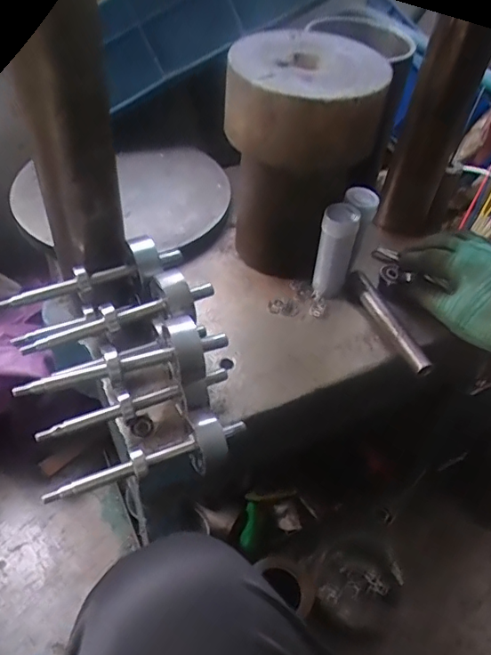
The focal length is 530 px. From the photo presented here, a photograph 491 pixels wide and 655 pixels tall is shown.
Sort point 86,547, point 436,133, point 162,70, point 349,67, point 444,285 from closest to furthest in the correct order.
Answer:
1. point 349,67
2. point 444,285
3. point 436,133
4. point 162,70
5. point 86,547

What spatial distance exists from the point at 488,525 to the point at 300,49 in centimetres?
75.3

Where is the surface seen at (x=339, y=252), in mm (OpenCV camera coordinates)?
(95, -76, 533)

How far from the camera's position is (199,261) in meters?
0.609

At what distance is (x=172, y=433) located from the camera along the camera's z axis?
18.10 inches

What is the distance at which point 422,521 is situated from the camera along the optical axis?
853 mm

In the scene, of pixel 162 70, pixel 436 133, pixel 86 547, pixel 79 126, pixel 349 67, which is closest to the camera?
pixel 79 126

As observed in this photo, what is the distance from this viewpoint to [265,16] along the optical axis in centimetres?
69.0

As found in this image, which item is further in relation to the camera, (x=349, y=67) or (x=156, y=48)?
(x=156, y=48)

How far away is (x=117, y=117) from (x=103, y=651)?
61.4 cm

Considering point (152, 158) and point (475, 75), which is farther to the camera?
point (152, 158)

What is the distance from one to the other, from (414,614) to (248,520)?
0.861 feet

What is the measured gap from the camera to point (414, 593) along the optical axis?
2.565 feet

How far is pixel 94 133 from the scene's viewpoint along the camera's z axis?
1.344 ft

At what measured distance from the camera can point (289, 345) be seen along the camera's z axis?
52.9cm

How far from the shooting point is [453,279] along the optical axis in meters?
0.525

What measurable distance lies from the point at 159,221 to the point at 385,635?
24.53 inches

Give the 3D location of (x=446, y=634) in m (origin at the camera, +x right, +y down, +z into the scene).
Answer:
(0.278, 0.425, 0.727)

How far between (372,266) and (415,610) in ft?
1.554

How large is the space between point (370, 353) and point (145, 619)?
0.325 meters

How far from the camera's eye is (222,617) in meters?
0.326

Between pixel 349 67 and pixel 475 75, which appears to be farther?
pixel 475 75

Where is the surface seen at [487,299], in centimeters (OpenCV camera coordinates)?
(22.9, -2.7, 49.8)
